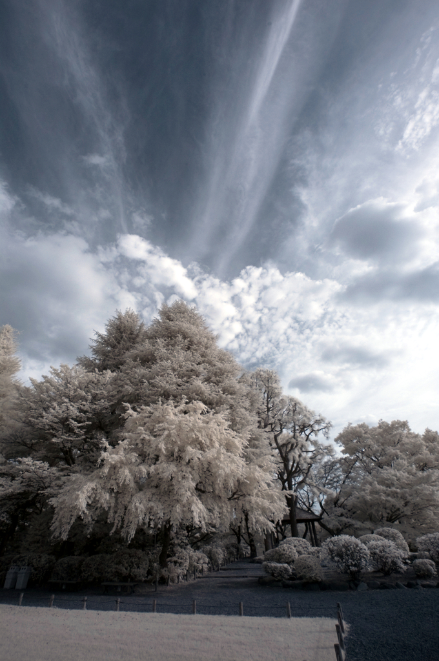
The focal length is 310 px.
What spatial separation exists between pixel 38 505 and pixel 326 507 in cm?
2149

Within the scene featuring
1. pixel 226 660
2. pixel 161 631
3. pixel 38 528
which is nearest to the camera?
pixel 226 660

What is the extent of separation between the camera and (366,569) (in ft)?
38.1

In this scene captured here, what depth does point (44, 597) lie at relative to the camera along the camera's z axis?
12.0 m

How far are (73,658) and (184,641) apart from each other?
230 centimetres

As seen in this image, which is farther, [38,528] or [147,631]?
[38,528]

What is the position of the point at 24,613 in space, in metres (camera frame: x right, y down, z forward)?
(-5.73, 8.33, 9.27)

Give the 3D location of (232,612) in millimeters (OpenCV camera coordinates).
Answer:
(381, 8137, 9070)

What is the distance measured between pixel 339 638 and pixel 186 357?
11765 millimetres

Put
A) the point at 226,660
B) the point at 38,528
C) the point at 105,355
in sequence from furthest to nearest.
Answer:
the point at 105,355
the point at 38,528
the point at 226,660

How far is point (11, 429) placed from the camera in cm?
1659

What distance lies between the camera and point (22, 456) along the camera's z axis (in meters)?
17.1

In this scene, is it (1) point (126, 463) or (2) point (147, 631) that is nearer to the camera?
(2) point (147, 631)

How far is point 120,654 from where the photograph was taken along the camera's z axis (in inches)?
255

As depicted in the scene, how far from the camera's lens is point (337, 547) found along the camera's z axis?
11969mm

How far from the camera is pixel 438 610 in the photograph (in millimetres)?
8367

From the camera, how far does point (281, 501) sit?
14.3m

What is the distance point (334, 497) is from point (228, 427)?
624 inches

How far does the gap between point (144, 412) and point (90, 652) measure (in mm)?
7503

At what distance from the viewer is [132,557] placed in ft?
43.9

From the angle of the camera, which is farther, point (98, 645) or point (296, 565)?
point (296, 565)

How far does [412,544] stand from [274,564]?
14.0 metres

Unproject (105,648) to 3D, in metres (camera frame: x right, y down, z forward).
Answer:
(-2.45, 6.83, 6.76)
